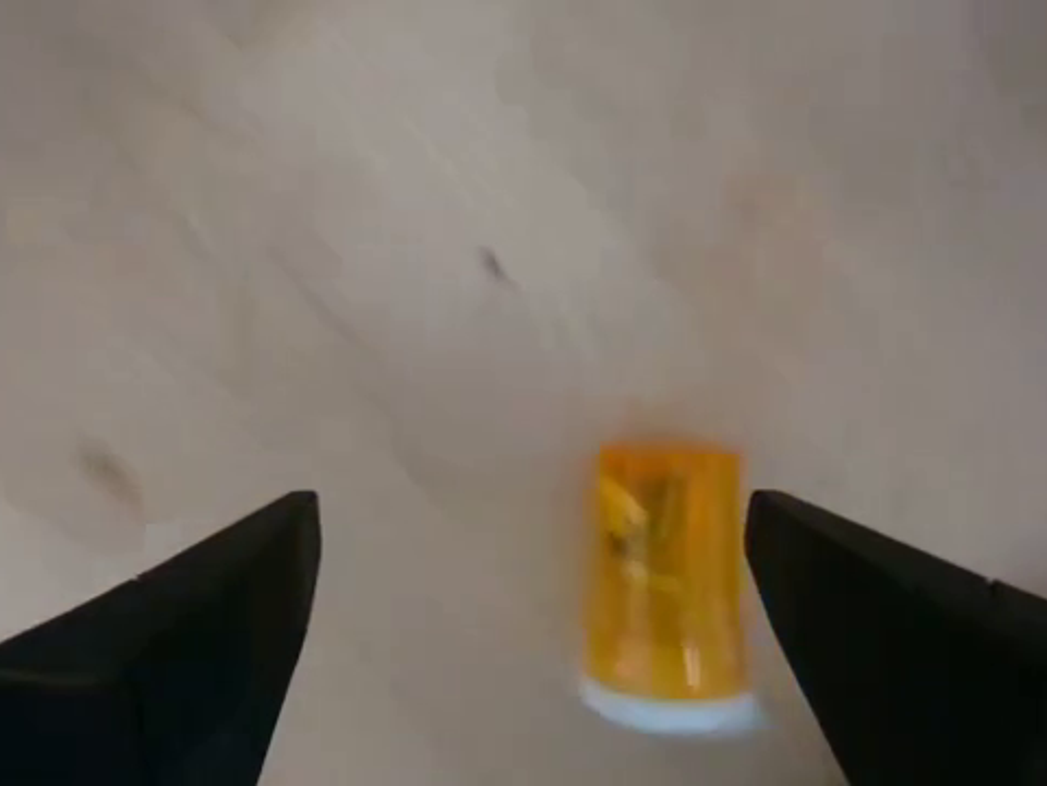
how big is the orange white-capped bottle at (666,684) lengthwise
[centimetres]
Approximately 8.6 cm.
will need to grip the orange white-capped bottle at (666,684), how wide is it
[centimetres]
Around 4.4 cm, I'd say.
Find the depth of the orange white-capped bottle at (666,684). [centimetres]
Its depth is about 20.7 cm.
